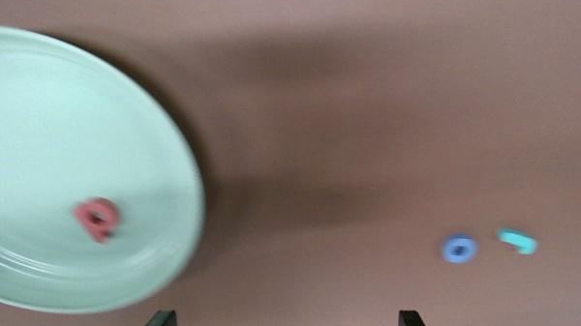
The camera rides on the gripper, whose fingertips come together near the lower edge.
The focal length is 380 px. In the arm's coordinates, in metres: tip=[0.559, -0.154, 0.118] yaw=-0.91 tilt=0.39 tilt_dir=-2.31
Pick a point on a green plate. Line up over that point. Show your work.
Green plate: pixel (145, 184)
Going straight down, the gripper lands at: (286, 186)
Offset right in the picture ≈ -0.097 m
Offset up in the picture ≈ 0.011 m
Picture right, in the arm's axes = (cos(yaw), sin(yaw)) = (cos(-0.91), sin(-0.91)) = (0.614, -0.790)
Picture up, in the arm's axes = (-sin(yaw), cos(yaw)) = (0.790, 0.614)
Move = offset right × picture right + offset up × picture up = -0.097 × (0.614, -0.790) + 0.011 × (0.790, 0.614) = (-0.051, 0.083) m
Target = tip + move = (0.559, -0.154) + (-0.051, 0.083) = (0.508, -0.071) m
Distance to move = √((-0.051)² + 0.083²) = 0.097 m
Already lined up (within 0.02 m)? 0.097 ≥ 0.02, so no
